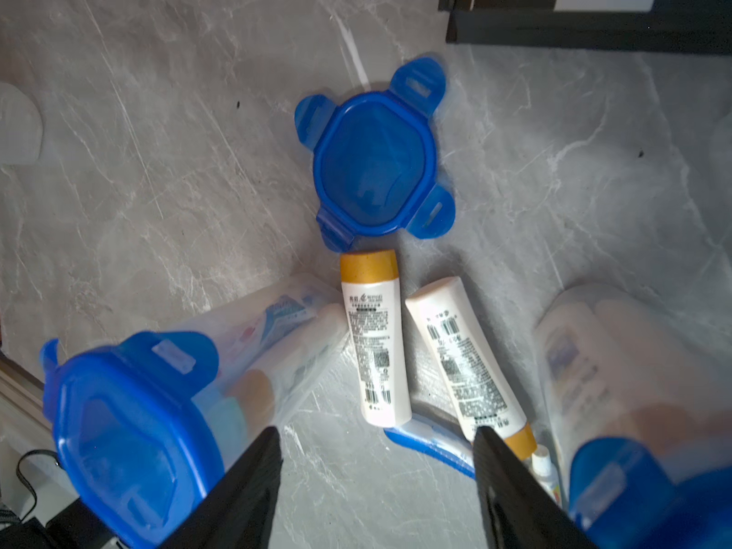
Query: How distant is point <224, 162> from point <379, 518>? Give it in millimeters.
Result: 317 millimeters
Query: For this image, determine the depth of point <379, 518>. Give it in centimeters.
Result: 28.1 centimeters
